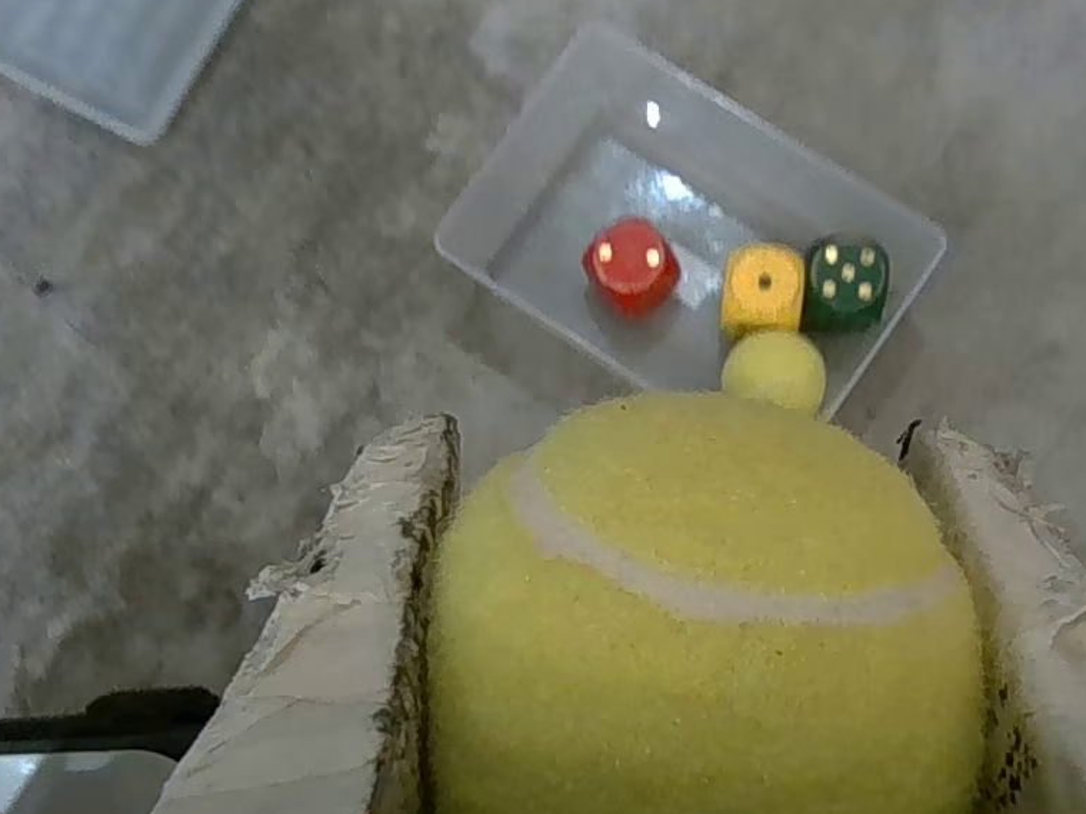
Question: Would the dark green die at (846,260) go between two walls 0.1 m apart? (Y/N)
Answer: Y

